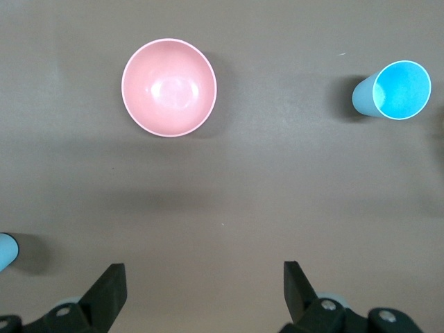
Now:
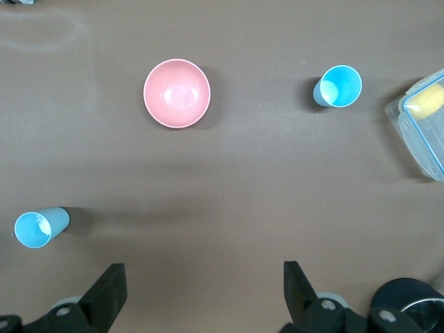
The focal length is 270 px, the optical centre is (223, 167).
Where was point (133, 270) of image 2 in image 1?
hidden
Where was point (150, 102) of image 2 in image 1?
[131, 98]
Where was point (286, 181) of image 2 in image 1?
[308, 210]
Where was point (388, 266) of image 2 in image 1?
[430, 320]
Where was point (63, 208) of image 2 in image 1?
[9, 234]
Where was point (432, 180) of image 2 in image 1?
out of view
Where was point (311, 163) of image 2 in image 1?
[342, 188]
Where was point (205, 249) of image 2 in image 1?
[198, 292]
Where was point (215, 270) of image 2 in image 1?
[211, 318]
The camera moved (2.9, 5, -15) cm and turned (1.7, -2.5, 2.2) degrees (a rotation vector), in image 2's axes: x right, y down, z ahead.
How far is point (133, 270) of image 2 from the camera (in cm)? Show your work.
In image 1: hidden, so can't triangulate
Estimated depth ≈ 63.8 cm
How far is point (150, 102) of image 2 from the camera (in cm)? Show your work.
In image 1: (131, 98)
Lens distortion: small
With the camera's turn undone = (131, 98) rotated by (-1.7, 2.5, -2.2) degrees = (142, 111)
Shift in y = 111 − 102 = 9 px, too small to triangulate
Estimated depth ≈ 54.8 cm
